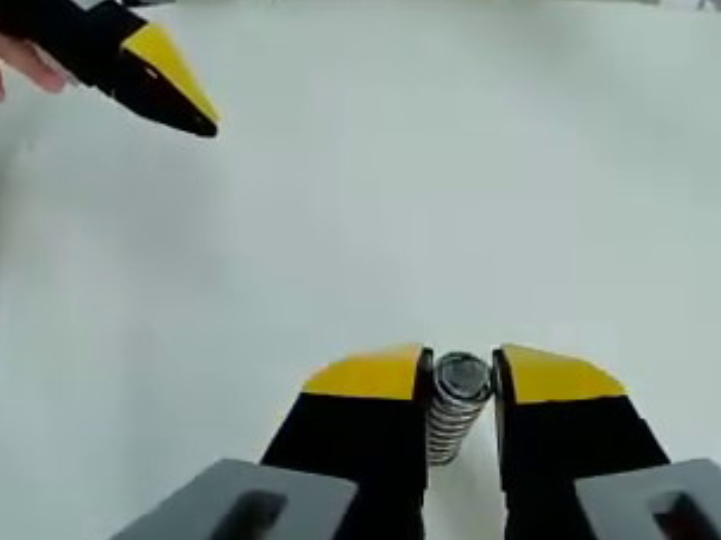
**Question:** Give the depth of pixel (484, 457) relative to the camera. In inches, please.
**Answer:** 6.2in

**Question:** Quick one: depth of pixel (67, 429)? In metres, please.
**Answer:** 0.150m

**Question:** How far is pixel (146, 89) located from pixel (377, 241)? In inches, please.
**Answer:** 4.6in

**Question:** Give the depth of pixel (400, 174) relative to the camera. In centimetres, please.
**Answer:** 25.7cm

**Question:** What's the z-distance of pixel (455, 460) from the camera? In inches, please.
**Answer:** 6.2in

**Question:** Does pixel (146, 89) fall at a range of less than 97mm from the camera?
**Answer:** no

